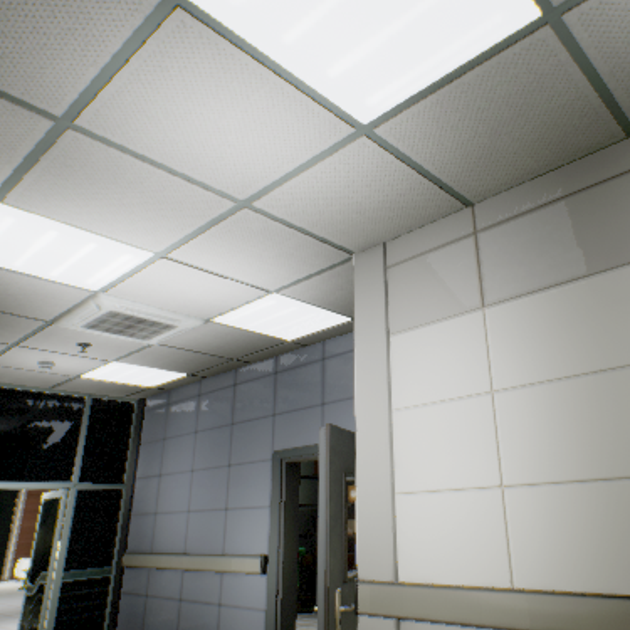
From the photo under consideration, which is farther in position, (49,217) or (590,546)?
(49,217)

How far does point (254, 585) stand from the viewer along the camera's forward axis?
19.3ft

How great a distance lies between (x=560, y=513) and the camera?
2445mm

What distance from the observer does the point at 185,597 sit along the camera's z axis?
6.75 meters

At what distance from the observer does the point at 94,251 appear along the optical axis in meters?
4.04

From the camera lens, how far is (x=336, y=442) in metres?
3.66

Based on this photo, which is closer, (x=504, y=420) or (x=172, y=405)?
(x=504, y=420)

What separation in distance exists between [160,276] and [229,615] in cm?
390

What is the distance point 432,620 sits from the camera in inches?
110

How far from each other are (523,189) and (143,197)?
7.35ft

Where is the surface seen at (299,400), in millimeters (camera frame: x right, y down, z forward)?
(-120, 935, 6042)

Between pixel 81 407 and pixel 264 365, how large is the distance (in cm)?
325

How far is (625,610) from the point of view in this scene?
2.10 m

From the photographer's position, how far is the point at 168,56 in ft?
7.55

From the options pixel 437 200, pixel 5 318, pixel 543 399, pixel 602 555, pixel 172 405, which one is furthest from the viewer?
pixel 172 405

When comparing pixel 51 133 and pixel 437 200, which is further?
pixel 437 200

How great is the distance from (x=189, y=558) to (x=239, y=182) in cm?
525

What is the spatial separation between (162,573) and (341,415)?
11.7 ft

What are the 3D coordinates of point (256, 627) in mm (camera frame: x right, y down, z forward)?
(-542, 3161, 5706)

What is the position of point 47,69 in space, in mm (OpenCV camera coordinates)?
(-1086, -1028, 2426)

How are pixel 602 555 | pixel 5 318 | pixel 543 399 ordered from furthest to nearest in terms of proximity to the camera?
pixel 5 318
pixel 543 399
pixel 602 555

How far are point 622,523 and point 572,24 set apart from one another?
2.13m

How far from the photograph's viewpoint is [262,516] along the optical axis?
6.04m
